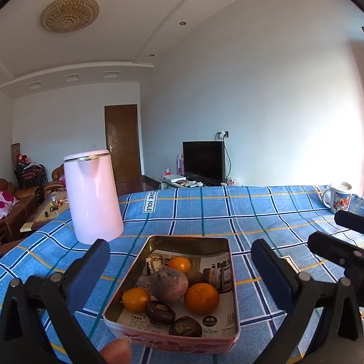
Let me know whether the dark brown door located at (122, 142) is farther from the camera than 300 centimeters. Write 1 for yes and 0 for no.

1

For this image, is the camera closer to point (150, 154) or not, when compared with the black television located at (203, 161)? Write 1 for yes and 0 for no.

0

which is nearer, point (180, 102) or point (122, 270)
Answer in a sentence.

When point (180, 102) and point (122, 270) are compared by distance to the camera, the closer is point (122, 270).

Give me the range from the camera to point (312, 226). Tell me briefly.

Point (312, 226) is at a depth of 35.6 centimeters.

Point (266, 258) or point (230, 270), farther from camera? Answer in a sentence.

Measured from the camera, the farther of point (266, 258) and point (230, 270) is point (230, 270).

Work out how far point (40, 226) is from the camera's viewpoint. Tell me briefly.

Point (40, 226) has a depth from the camera of 112.6 centimeters.

